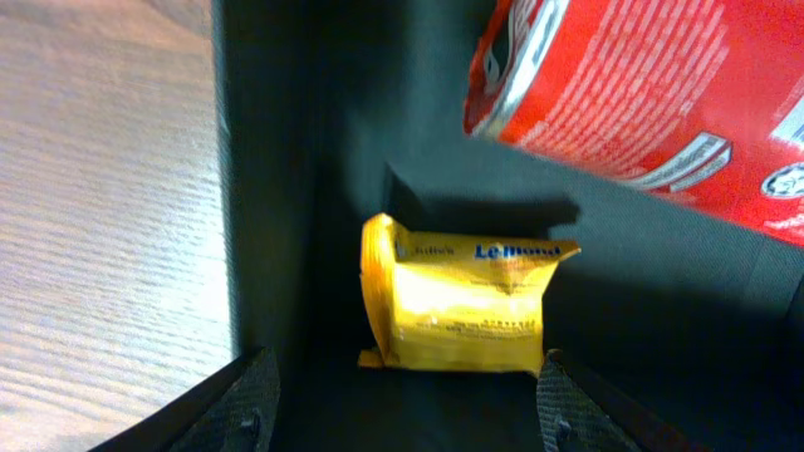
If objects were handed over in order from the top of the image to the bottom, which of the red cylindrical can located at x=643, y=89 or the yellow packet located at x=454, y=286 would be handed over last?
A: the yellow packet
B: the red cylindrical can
A
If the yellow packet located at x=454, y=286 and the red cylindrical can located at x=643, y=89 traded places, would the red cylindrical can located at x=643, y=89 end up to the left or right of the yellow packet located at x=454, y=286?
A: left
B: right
A
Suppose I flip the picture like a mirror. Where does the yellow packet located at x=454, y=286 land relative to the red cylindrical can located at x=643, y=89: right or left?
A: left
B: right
B
